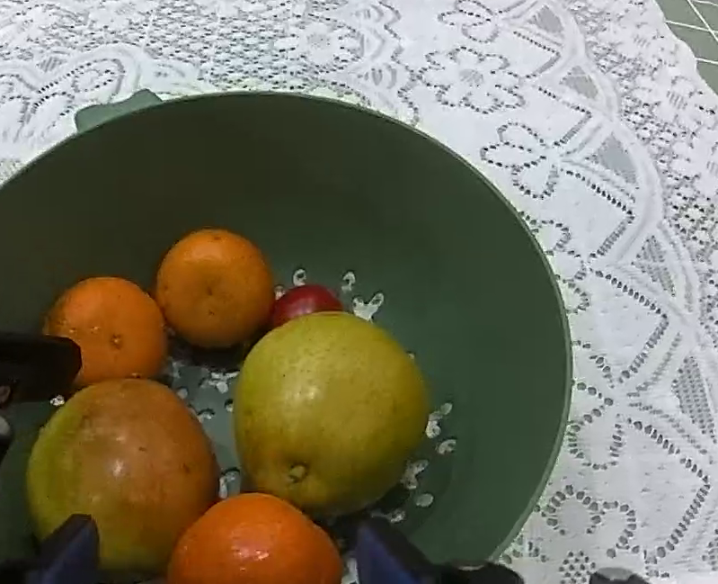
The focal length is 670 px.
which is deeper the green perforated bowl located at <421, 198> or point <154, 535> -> Probably the green perforated bowl located at <421, 198>.
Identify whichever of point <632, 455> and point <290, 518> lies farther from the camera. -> Point <632, 455>, by depth.
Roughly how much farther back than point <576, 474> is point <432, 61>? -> It's 15.1 cm farther away.
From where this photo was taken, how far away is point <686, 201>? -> I'd say 33.5 cm.
